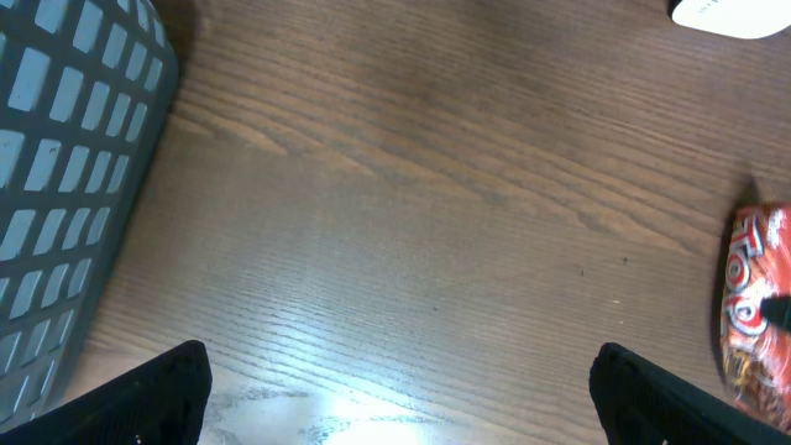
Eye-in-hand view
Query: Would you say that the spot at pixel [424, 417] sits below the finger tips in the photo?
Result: yes
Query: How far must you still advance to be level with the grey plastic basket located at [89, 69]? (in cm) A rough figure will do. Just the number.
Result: 15
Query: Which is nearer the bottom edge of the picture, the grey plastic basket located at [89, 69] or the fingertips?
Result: the fingertips
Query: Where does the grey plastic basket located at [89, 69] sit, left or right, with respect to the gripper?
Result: left
